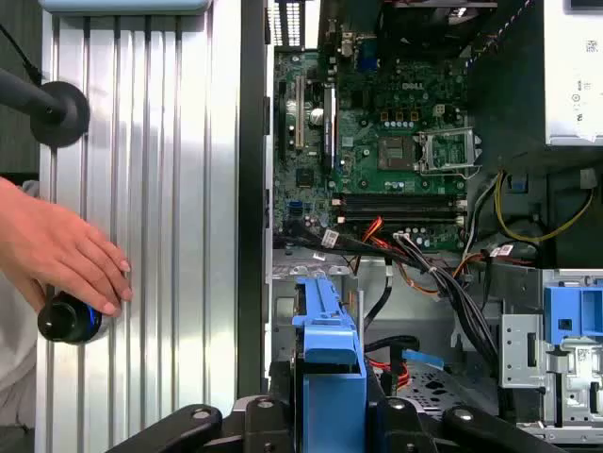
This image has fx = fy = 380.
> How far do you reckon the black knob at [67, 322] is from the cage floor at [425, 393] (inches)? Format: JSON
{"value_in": 15.9}
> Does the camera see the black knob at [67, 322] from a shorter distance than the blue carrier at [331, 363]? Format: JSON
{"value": false}
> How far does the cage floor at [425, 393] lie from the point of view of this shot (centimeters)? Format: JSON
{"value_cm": 39.7}
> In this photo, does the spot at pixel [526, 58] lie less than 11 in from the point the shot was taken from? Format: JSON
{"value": false}
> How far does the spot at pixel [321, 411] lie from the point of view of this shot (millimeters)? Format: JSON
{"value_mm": 118}
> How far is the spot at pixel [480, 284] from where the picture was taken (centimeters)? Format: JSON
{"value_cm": 40.7}
